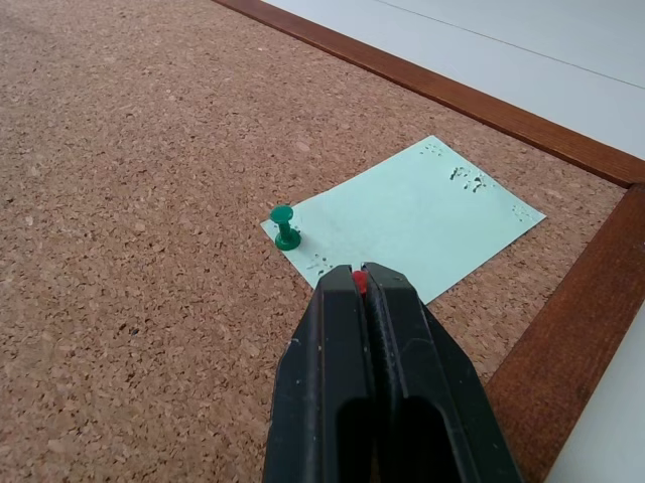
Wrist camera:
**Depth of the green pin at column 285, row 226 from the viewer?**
roughly 4.4 inches

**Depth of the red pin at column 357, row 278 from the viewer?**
roughly 3.6 inches

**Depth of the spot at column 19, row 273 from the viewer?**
roughly 4.3 inches

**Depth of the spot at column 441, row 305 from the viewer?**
roughly 4.1 inches

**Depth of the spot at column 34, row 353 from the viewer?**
roughly 3.7 inches

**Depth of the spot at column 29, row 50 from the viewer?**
roughly 7.8 inches

